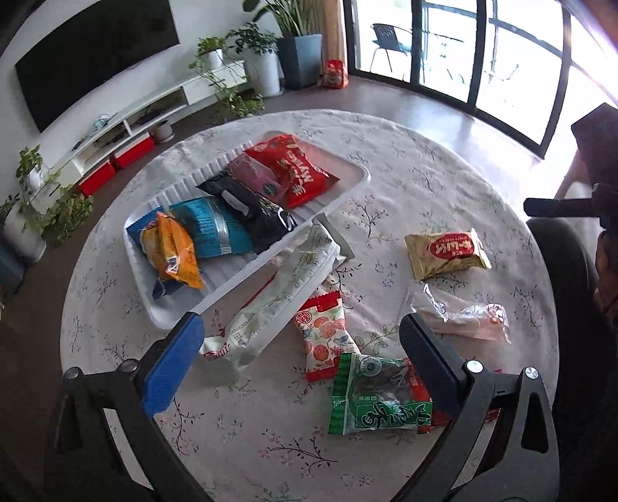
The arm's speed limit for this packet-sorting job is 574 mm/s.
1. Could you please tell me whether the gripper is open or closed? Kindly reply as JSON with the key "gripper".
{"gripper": "open"}
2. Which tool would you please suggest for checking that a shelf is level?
A spirit level
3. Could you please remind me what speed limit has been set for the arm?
574 mm/s
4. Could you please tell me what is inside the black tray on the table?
The tray is white; it holds colourful packets.
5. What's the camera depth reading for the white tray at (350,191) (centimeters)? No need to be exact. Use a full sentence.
From the viewpoint of this photo, the white tray at (350,191) is 25 centimetres away.
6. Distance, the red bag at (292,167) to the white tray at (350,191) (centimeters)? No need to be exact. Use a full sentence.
The red bag at (292,167) and the white tray at (350,191) sit about 7 centimetres from each other.
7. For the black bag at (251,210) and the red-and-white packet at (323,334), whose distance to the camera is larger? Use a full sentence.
Checking the black bag at (251,210) against the red-and-white packet at (323,334), the farther from the camera turns out to be the black bag.
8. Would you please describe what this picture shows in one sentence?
A gripper's open fingers reach over a round table with a floral cloth, where snack packets lie loose and in a white tray, with a television, plants and glass doors in the background.
